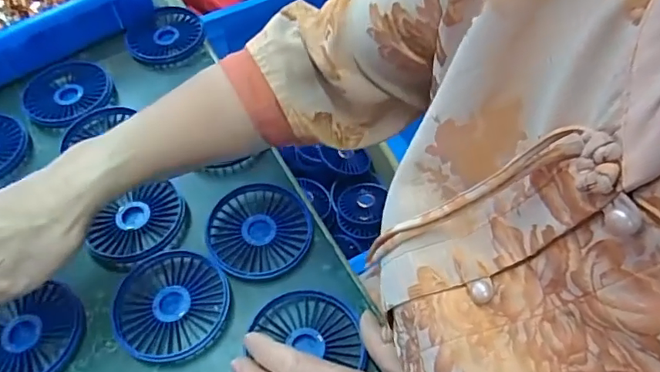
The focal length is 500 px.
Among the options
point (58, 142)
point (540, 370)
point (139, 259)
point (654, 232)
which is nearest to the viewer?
point (654, 232)

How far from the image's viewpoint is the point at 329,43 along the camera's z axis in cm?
33.7

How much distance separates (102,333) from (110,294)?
3.2 cm

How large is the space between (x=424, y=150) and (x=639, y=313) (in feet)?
0.394

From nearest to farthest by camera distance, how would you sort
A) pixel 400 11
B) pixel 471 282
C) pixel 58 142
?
pixel 471 282 → pixel 400 11 → pixel 58 142

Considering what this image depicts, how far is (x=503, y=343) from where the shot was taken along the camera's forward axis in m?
0.241

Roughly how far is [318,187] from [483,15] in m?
0.586

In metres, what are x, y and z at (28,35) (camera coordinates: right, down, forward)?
(-0.303, -0.152, 0.503)

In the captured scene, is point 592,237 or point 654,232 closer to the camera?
point 654,232

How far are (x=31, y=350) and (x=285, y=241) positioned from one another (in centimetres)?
20.5

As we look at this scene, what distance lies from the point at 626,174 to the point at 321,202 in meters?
0.626

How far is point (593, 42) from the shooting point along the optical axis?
19.9cm

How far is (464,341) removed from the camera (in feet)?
0.811

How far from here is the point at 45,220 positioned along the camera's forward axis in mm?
303

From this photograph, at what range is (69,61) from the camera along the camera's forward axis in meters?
0.561

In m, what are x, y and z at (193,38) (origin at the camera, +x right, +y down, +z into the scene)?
(-0.154, -0.167, 0.567)

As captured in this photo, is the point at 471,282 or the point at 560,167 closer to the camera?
the point at 560,167

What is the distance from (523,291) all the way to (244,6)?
737 mm

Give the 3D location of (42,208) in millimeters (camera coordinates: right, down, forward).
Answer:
(-175, 14, 304)

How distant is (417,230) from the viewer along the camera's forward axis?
266 mm

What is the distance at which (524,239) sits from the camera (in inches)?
9.38

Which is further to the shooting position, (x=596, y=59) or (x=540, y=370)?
(x=540, y=370)

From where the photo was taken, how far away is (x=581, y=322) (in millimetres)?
215
